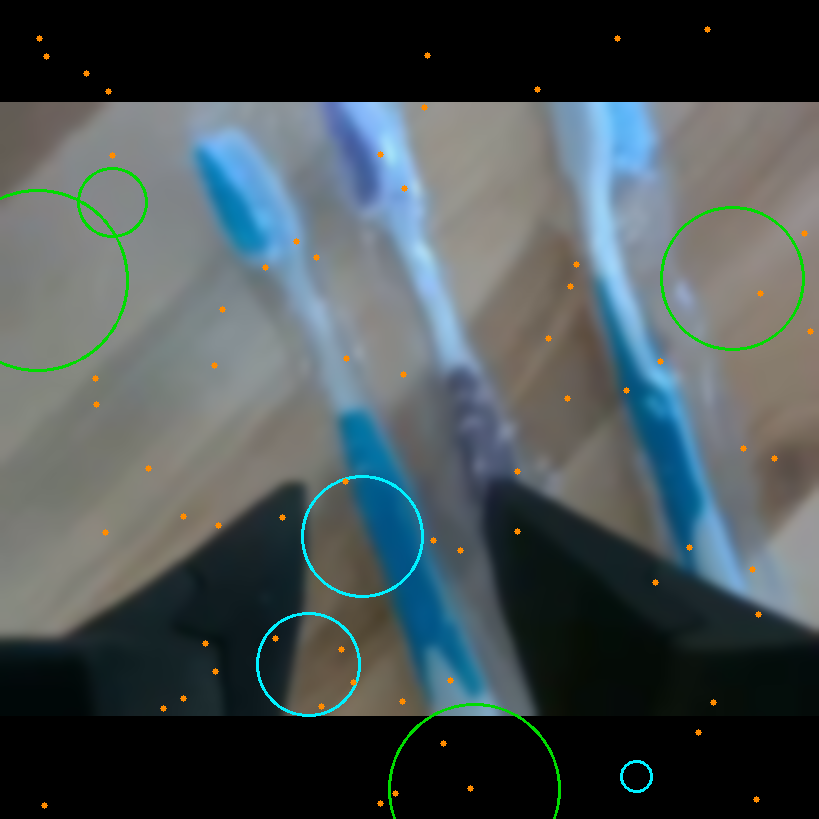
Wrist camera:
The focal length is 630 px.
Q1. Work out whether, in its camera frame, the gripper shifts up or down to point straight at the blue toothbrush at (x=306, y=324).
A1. up

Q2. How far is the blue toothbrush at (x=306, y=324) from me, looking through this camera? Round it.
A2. roughly 5 inches

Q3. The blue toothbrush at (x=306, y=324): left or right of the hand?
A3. left

